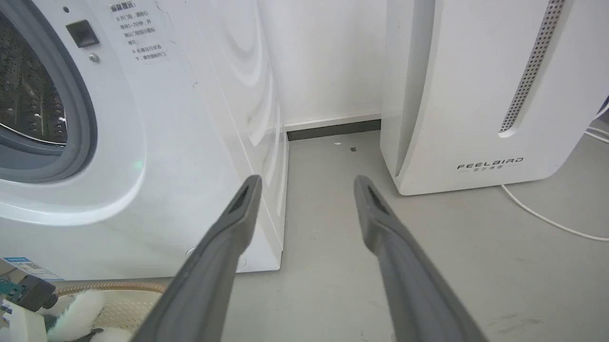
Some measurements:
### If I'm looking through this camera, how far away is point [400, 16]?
approximately 41.1 centimeters

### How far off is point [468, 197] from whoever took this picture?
approximately 58.3 centimeters

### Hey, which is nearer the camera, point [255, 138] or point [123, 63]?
point [123, 63]

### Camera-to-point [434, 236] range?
approximately 52.1 centimeters

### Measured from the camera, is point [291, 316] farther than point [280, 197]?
nope

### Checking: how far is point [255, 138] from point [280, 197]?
approximately 20.4 centimeters

